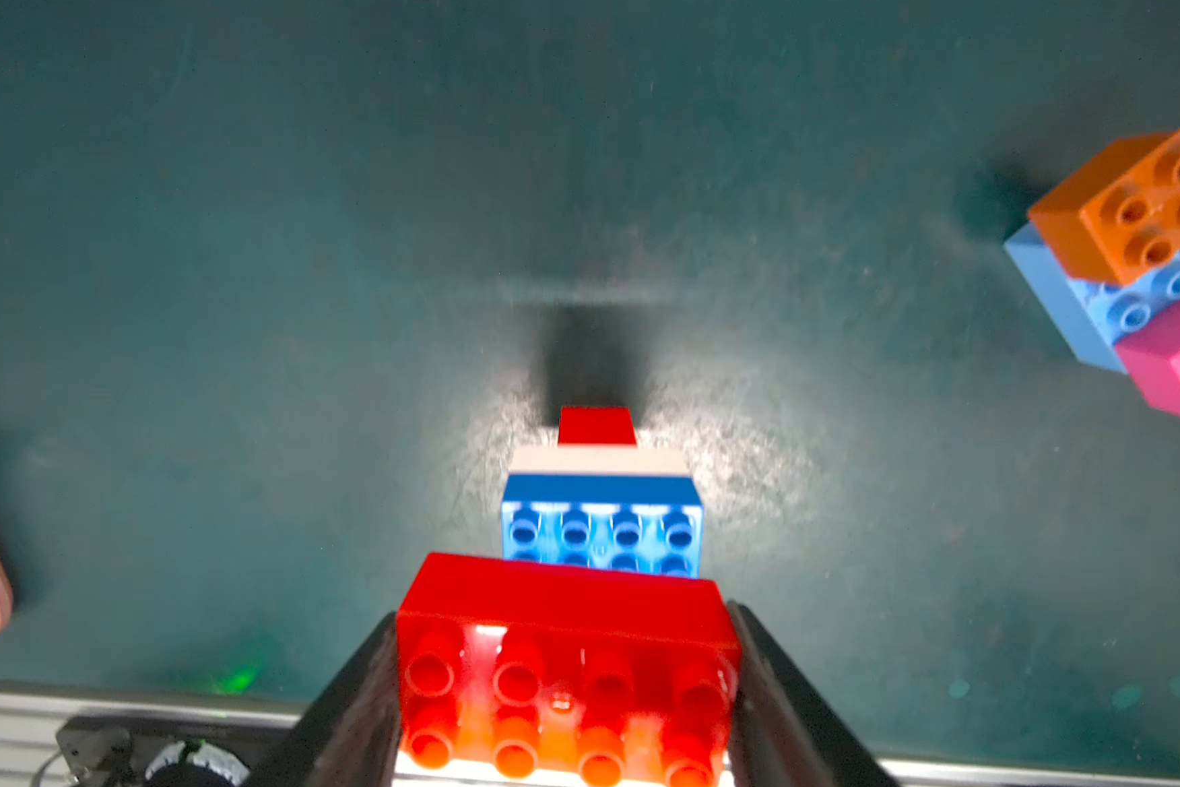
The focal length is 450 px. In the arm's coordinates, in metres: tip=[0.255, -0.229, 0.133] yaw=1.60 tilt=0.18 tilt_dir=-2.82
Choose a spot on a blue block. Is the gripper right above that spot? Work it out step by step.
Blue block: at (599, 513)
Going straight down, the gripper lands at: (559, 646)
Offset right in the picture ≈ 0.009 m
Offset up in the picture ≈ 0.004 m
Picture right, in the arm's axes = (cos(yaw), sin(yaw)) = (cos(1.60), sin(1.60)) = (-0.029, 1.000)
Picture up, in the arm's axes = (-sin(yaw), cos(yaw)) = (-1.000, -0.029)
Move = offset right × picture right + offset up × picture up = 0.009 × (-0.029, 1.000) + 0.004 × (-1.000, -0.029) = (-0.004, 0.009) m
New position = tip + move = (0.255, -0.229) + (-0.004, 0.009) = (0.251, -0.220) m
Distance to move = √((-0.004)² + 0.009²) = 0.010 m
Lined up (within 0.02 m)? 0.010 < 0.02, so yes
